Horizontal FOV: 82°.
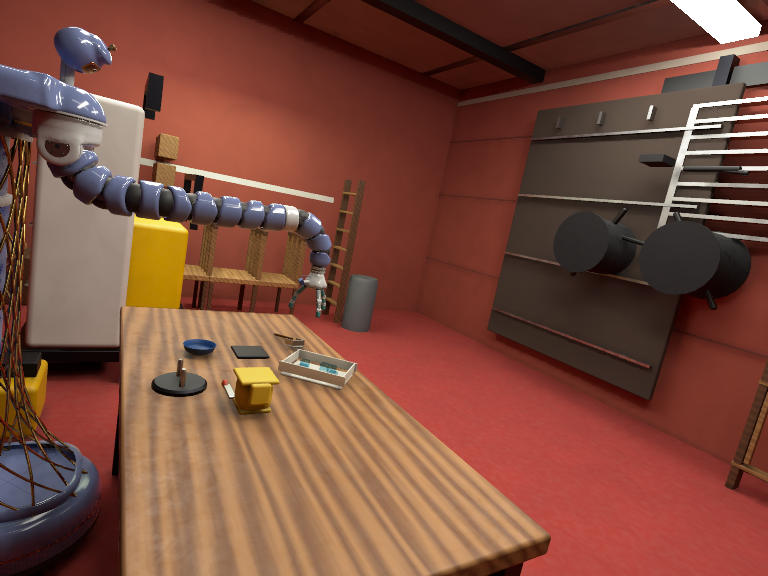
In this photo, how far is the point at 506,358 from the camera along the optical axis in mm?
5347

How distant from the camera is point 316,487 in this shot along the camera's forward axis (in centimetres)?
94.7

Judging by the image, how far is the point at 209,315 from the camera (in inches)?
80.51

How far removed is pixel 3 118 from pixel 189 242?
4.073 meters

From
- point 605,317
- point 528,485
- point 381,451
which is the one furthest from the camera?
point 605,317

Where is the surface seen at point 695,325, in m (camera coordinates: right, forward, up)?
(2.655, 3.743, -0.320)

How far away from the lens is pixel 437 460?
3.783ft

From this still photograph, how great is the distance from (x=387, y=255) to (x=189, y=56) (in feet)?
11.506

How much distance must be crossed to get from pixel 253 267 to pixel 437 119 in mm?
3626

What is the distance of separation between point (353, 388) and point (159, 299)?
8.423ft

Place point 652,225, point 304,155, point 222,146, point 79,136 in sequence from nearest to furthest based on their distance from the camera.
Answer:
point 79,136
point 652,225
point 222,146
point 304,155

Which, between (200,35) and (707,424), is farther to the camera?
(200,35)

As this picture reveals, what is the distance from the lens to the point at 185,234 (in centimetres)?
344.9

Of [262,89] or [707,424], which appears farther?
[262,89]

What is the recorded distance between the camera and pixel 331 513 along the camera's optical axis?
0.875m

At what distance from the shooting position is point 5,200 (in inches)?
53.67

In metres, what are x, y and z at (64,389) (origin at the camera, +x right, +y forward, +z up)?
(-1.940, 2.665, -0.616)

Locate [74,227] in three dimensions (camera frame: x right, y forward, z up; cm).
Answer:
(-182.2, 258.5, 35.6)

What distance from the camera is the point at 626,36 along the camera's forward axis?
4164 mm

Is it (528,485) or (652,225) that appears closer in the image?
(528,485)

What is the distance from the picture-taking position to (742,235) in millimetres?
3365

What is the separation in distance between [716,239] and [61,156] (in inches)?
147.76

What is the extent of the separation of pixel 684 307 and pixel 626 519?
218.4 cm
